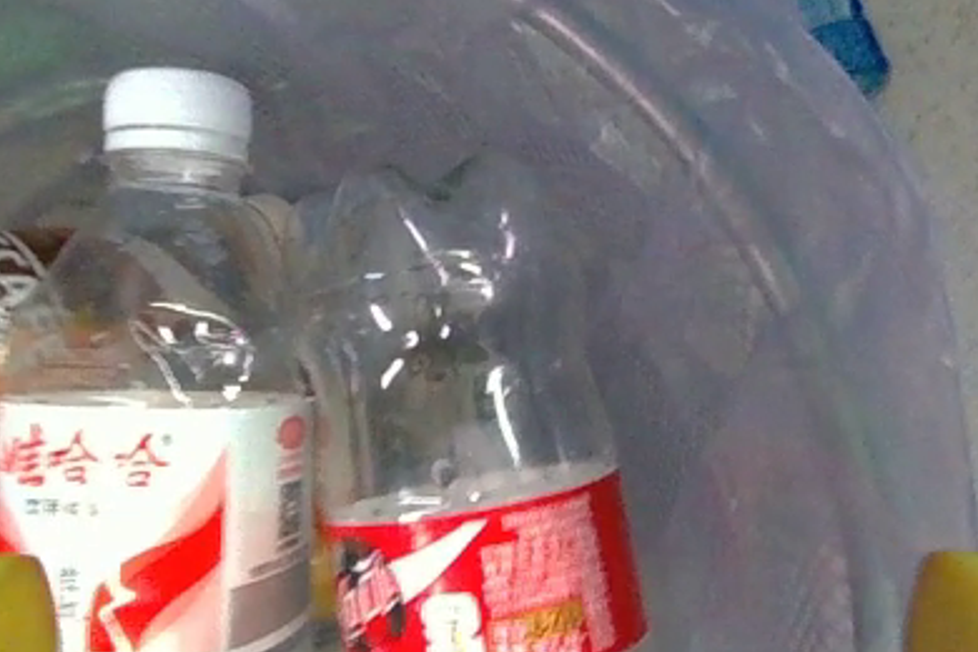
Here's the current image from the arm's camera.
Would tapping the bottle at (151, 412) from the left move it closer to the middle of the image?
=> Yes
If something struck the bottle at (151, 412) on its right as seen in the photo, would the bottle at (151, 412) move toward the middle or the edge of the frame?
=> The edge
